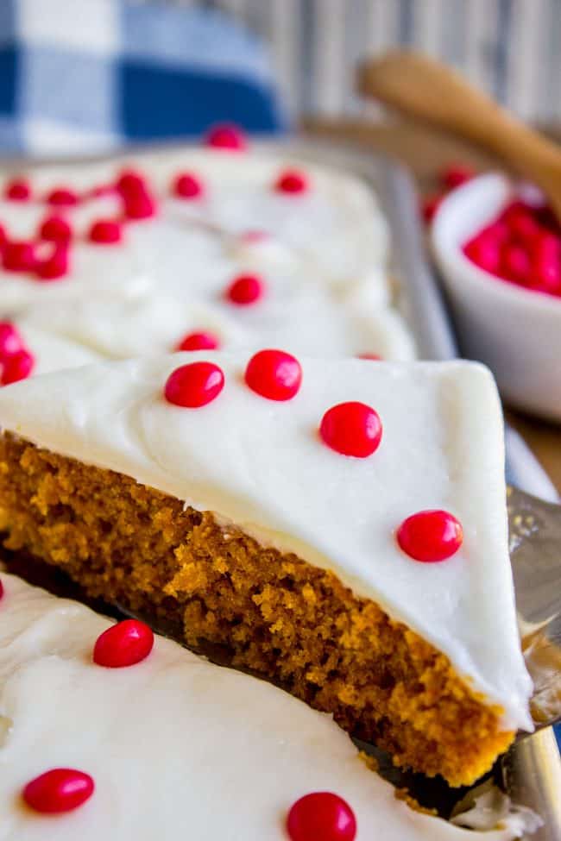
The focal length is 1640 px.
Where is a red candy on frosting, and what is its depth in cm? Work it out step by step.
Position in the image: (58, 791)
Opposite edges: (23, 799), (93, 783)
Apparent size = sqrt((93 - 23)**2 + (799 - 783)**2) = 72 px
Actual size ~ 1.0 cm
Distance = focal length * actual size / apparent size = 1640 * 1.0 / 72 = 22.8 cm
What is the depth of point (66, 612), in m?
0.263
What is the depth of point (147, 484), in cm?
26.6
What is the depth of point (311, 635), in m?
0.258
